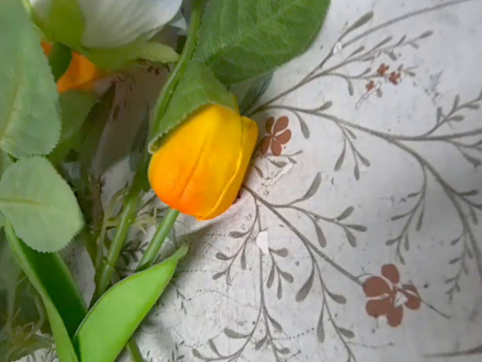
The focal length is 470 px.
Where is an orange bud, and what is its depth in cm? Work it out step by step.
Location: (198, 167)
Edge pixels: (177, 209), (228, 108)
Size in the image = √((228 - 177)² + (209 - 108)²) = 113 px
Real size ≈ 4.0 cm
Depth = focal length · real size / size in the image = 470 · 4.0 / 113 = 16.6 cm
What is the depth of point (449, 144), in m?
0.147
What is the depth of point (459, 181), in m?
0.144
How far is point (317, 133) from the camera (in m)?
0.177
